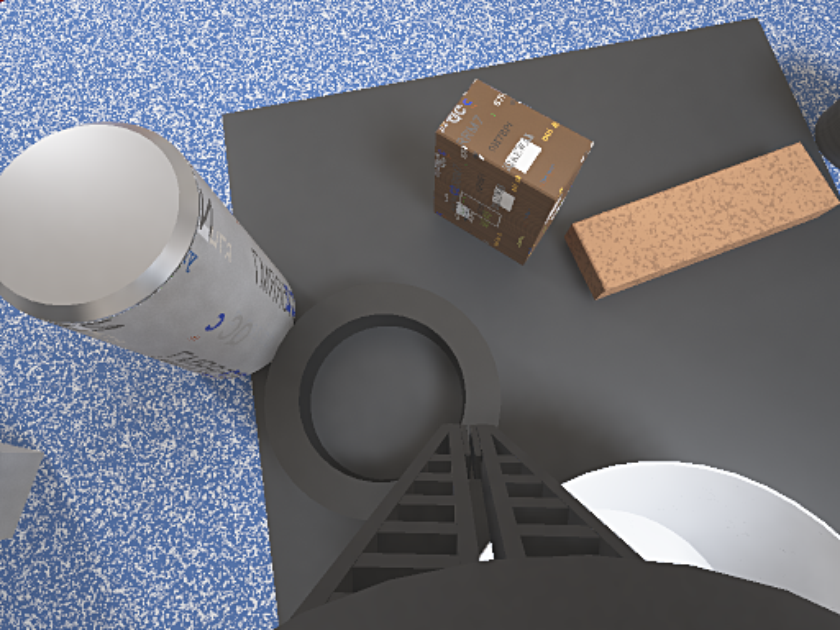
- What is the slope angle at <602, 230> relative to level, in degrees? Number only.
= 0
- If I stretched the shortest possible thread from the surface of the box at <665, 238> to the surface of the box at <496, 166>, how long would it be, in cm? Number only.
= 1.0
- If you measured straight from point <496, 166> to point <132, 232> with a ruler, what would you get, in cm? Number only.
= 13.3
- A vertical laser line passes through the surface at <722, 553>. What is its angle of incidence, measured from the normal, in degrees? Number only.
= 67
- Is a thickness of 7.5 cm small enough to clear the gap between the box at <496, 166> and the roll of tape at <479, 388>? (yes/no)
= no
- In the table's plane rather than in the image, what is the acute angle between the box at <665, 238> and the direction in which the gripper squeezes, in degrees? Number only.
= 22
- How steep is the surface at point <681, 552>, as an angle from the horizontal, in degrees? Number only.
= 1
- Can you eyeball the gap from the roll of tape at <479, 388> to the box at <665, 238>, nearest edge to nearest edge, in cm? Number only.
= 6.5
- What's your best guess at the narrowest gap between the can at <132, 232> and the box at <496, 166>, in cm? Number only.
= 8.7
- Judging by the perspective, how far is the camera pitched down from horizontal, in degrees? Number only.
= 75
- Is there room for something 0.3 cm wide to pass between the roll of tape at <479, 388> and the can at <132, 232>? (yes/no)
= yes
